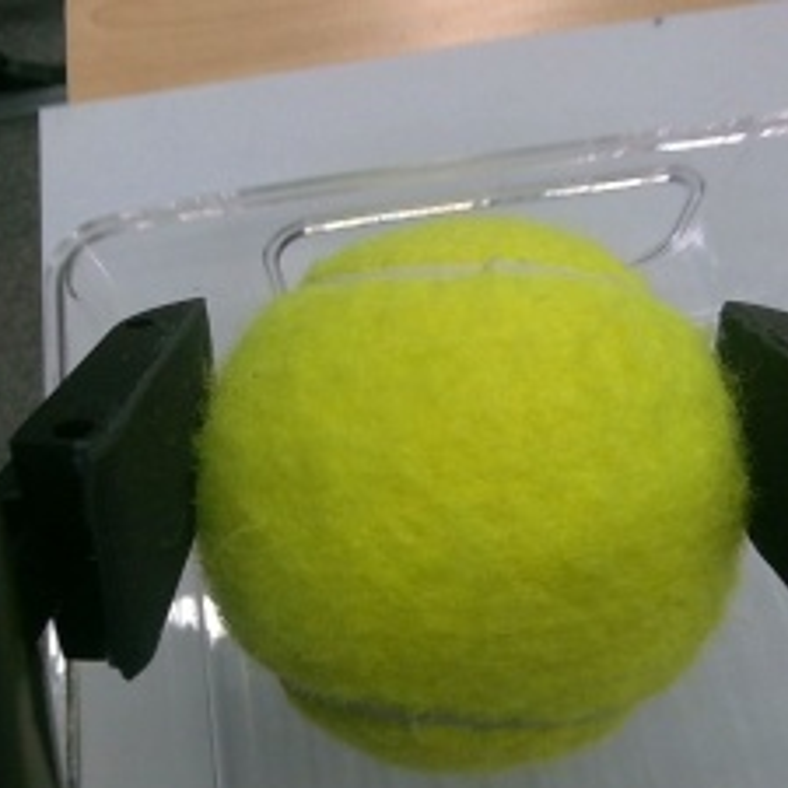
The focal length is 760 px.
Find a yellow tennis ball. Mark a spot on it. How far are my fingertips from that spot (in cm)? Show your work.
Where the fingertips would meet: at (446, 387), depth ≈ 10.8 cm
Yellow tennis ball: at (467, 502), depth ≈ 8.0 cm
Forward = object depth − fingertip depth = 8.0 − 10.8 = -2.8 cm
Right of the fingertips ≈ 0.1 cm
Down from the fingertips ≈ 1.3 cm
Straight-line distance = √(forward² + right² + down²) = √((-2.8)² + 0.1² + 1.3²) = 3.1 cm
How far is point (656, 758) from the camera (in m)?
0.162
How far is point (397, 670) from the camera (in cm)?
8.5
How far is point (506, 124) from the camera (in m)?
0.235
